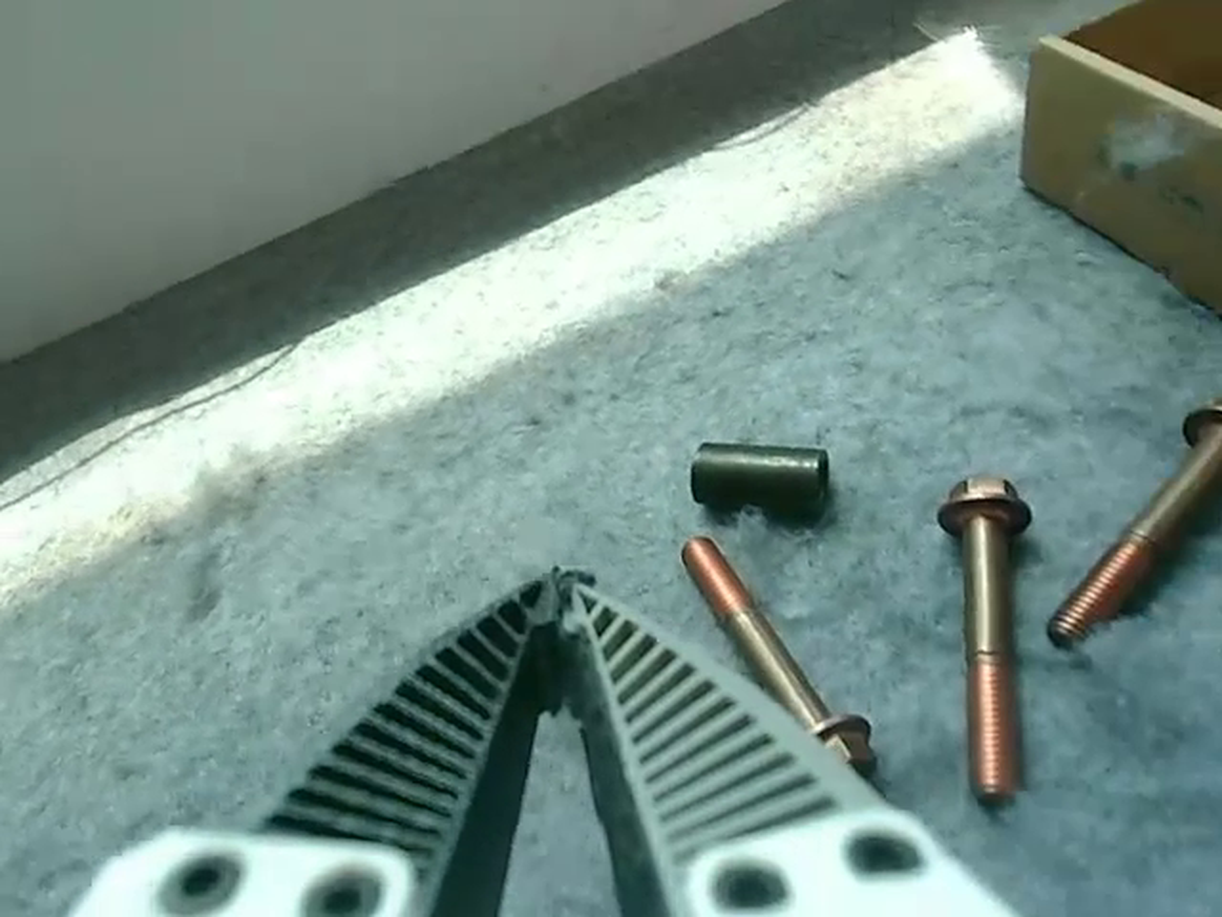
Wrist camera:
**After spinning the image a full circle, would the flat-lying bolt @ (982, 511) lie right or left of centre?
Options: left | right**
right

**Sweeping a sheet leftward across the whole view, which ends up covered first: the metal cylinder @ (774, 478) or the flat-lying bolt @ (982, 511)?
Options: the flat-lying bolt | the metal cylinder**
the flat-lying bolt

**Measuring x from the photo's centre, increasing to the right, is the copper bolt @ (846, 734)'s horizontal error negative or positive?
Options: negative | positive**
positive

